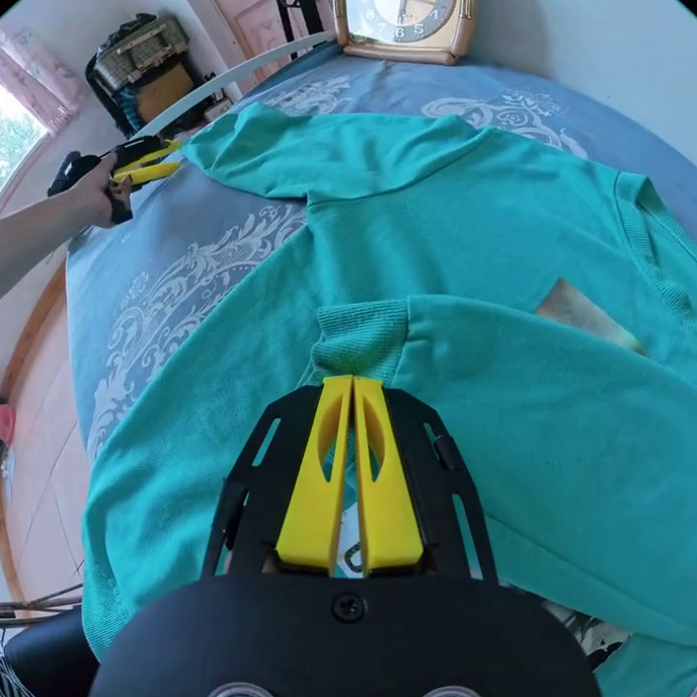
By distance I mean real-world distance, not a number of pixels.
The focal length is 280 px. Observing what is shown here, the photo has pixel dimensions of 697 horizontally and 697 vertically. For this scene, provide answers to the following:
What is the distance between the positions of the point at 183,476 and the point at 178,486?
0.51 inches

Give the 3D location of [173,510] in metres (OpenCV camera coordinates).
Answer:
(-0.183, 0.159, 0.229)

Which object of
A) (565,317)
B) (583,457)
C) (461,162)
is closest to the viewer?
(583,457)

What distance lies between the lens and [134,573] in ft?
0.657

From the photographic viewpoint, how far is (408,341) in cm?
22.9

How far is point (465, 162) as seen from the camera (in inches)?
12.43

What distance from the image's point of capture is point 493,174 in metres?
0.300

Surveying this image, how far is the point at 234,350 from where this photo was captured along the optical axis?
11.21 inches

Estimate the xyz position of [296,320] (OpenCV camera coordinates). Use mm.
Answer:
(-51, -28, 280)

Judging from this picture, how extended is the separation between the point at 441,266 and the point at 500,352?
9.9 cm

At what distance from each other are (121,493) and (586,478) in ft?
1.576

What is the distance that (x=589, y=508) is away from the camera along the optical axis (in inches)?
5.88

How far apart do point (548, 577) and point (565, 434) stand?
11.4cm

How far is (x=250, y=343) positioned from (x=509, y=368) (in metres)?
0.242

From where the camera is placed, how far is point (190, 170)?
51.7 centimetres

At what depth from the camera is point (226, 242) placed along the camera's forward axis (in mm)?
367

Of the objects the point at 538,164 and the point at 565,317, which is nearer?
the point at 565,317

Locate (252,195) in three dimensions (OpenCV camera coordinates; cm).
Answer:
(-14.6, -24.0, 39.9)

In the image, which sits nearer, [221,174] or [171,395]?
[171,395]

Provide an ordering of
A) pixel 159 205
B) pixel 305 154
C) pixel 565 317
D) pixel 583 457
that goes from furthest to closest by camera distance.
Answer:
pixel 159 205, pixel 305 154, pixel 565 317, pixel 583 457

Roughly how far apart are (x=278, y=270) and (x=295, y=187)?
14.3 cm

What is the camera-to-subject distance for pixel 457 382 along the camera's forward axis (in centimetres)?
21.7
